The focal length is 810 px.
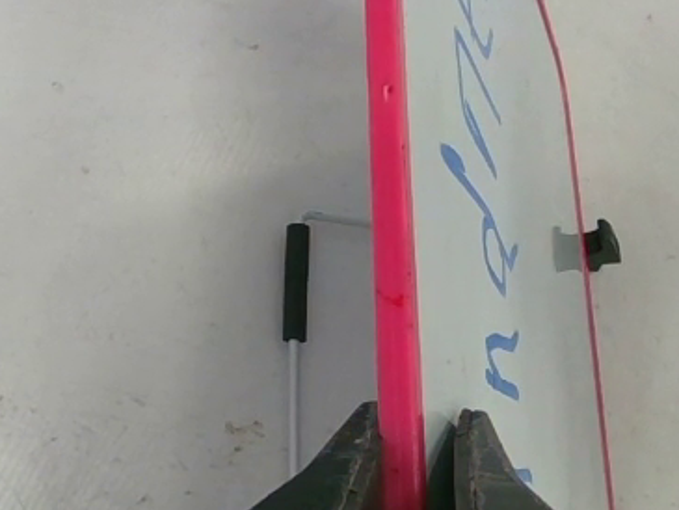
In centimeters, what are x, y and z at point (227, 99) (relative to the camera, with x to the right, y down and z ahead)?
(-4.9, -7.0, 38.7)

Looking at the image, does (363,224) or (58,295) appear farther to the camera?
(363,224)

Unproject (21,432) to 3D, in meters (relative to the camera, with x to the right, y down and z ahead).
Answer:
(-0.115, 0.066, 0.307)

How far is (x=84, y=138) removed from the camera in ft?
1.17

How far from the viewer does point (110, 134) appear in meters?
0.36

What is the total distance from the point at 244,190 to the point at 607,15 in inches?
10.88

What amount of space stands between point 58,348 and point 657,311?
0.31m

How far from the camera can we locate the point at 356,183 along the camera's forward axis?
394 mm

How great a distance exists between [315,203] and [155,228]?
0.240 feet

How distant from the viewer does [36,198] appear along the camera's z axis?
0.34 metres

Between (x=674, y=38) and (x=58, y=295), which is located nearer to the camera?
(x=58, y=295)

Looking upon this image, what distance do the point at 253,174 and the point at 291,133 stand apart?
0.03 m

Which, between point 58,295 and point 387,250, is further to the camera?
point 58,295

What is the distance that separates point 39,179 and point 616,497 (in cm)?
30.1

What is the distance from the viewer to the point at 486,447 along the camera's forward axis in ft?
0.38

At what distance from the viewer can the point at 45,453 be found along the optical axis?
307 mm

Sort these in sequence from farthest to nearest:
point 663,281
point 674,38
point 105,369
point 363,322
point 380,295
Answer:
point 674,38
point 663,281
point 363,322
point 105,369
point 380,295

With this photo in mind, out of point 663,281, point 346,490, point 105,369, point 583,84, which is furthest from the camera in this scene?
point 583,84

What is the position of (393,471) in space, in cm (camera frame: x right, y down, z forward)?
(0.8, 3.3, 12.0)

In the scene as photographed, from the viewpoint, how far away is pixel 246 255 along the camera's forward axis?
1.187 feet

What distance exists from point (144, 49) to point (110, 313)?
0.407ft

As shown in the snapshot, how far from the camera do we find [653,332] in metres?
0.43

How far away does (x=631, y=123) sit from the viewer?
1.572ft
